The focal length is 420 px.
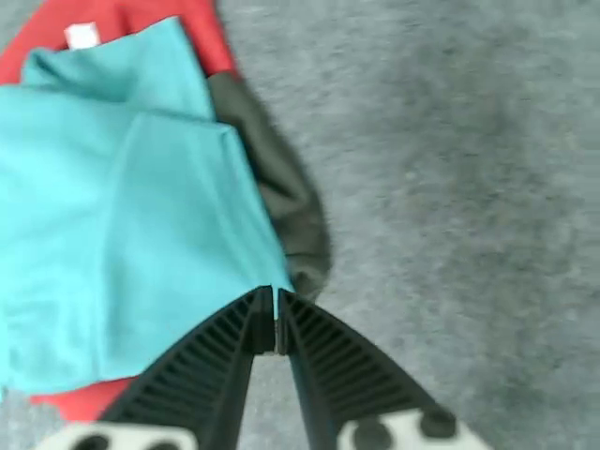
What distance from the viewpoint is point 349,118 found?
25.5 cm

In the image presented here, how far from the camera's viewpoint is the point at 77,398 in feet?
0.641

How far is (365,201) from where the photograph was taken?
25.8 centimetres

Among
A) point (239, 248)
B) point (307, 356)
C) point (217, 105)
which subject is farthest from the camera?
point (217, 105)

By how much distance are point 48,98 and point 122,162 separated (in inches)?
1.91

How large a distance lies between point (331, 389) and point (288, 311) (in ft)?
0.109

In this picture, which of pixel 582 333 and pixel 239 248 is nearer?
pixel 239 248

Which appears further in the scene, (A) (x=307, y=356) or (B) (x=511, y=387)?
(B) (x=511, y=387)

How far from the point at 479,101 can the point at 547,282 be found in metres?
0.115

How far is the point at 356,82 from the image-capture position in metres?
0.253

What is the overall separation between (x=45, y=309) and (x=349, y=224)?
167 millimetres

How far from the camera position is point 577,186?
0.812ft

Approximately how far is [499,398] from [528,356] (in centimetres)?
3.1

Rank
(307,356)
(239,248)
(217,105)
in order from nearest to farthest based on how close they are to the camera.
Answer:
(307,356), (239,248), (217,105)

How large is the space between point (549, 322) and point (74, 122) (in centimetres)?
28.4

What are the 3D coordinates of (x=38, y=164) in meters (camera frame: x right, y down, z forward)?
(-0.122, -0.029, 0.201)

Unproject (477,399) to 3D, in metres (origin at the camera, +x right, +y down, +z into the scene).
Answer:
(0.111, 0.107, 0.262)

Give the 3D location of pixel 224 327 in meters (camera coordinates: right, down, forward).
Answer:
(-0.019, 0.027, 0.111)

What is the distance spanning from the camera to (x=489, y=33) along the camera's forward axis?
245 mm

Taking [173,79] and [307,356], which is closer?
[307,356]

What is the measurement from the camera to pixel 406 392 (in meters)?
0.086

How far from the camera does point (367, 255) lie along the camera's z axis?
0.260 meters

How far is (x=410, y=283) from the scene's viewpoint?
0.852ft
